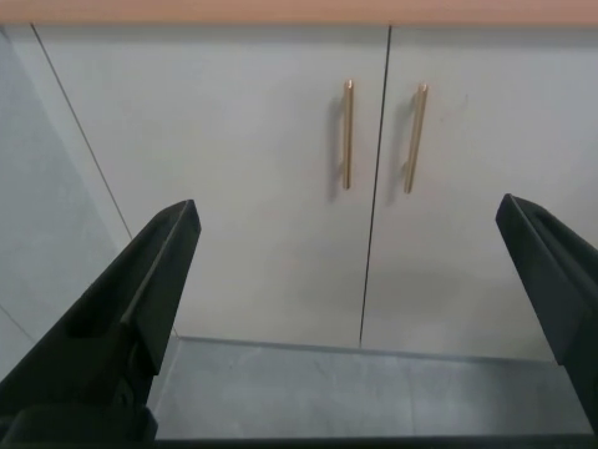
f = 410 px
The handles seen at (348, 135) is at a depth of 46.0cm.
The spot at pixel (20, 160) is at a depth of 50.4cm.
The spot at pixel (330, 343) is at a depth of 84.5cm.
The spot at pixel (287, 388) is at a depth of 88.8cm.
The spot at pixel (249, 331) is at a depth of 84.1cm.
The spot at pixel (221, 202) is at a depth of 60.4cm.
